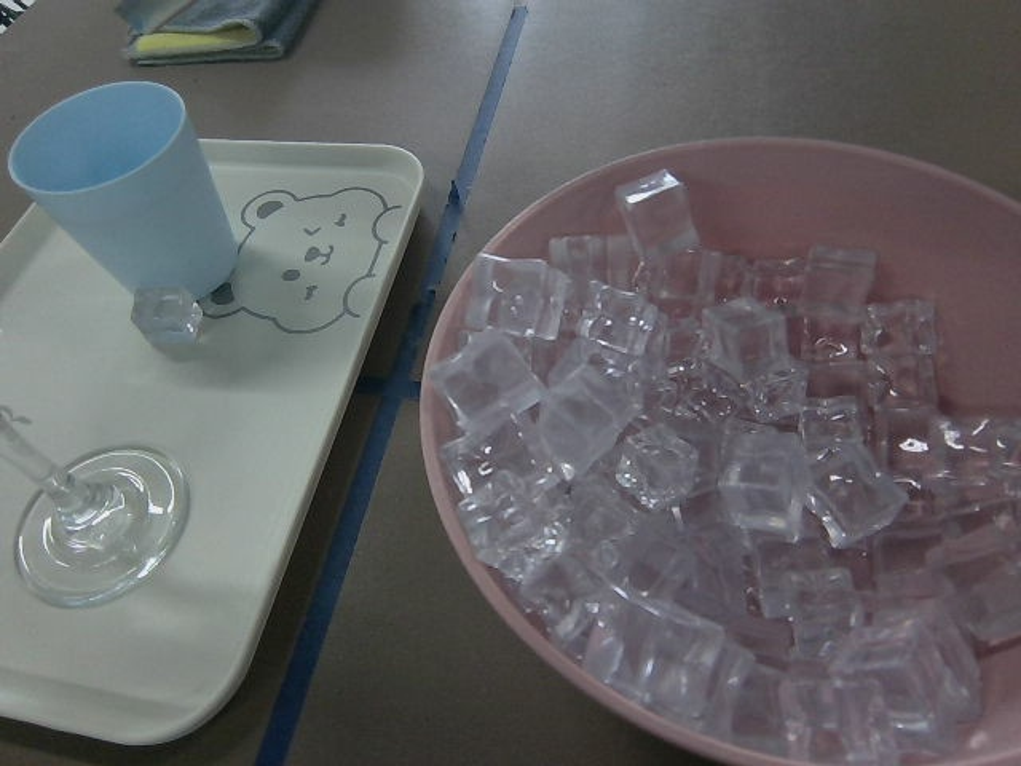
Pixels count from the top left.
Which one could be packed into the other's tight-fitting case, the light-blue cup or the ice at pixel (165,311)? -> the ice
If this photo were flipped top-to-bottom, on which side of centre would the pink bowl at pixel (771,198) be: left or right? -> right
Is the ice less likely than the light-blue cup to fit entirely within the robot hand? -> no
